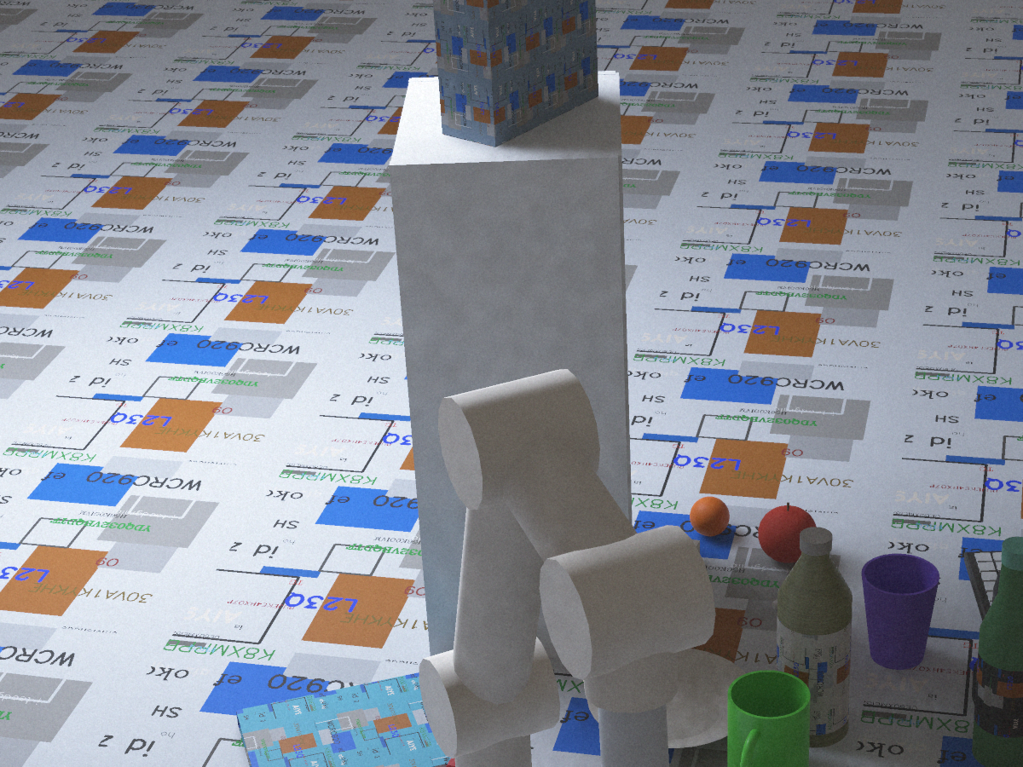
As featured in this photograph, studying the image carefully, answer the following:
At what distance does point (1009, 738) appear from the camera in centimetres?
192.5

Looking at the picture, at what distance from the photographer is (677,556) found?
143.5cm

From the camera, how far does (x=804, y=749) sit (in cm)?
191.5

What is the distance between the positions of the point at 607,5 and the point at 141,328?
1.551 meters

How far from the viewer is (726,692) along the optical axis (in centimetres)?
206.0

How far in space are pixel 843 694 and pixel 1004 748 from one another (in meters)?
0.156

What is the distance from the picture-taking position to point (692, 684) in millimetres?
2083

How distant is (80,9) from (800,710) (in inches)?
111.84

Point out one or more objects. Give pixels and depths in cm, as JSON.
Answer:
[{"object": "bottle", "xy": [817, 635], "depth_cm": 193.0}, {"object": "cup", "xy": [898, 608], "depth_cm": 205.0}]

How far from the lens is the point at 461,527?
207.5cm

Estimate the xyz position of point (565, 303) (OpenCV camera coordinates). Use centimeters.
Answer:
(5.1, -7.5, 195.7)

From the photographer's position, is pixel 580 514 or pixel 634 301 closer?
pixel 580 514

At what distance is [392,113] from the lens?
3.616m

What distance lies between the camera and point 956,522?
2336mm

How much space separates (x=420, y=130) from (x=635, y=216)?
121.4 cm

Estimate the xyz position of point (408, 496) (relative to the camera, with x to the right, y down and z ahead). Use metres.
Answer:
(-0.121, 0.133, 2.450)

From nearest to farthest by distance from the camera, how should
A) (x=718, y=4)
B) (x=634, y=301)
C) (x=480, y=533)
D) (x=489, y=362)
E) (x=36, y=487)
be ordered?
1. (x=480, y=533)
2. (x=489, y=362)
3. (x=36, y=487)
4. (x=634, y=301)
5. (x=718, y=4)

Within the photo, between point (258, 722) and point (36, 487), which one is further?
point (36, 487)
